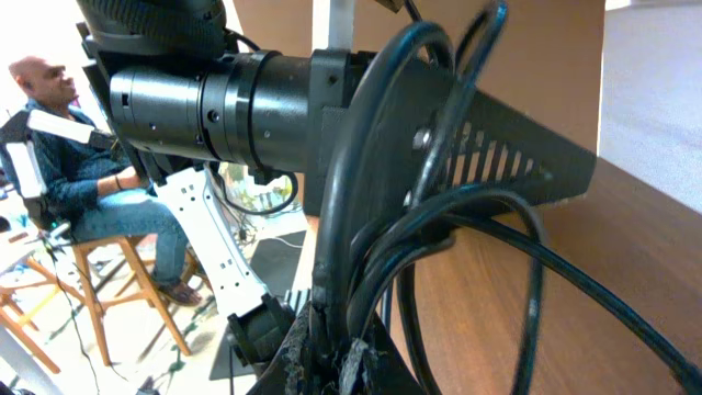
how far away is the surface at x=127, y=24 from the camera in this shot Roughly 136 mm
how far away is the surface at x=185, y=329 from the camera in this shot Roughly 2037 mm
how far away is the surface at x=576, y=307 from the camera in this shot Roughly 547 mm
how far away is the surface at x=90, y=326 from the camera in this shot Roughly 2207 mm
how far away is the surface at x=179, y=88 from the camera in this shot Roughly 156 mm
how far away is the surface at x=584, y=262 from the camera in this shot Roughly 626 mm
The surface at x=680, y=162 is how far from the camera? Roughly 692 mm
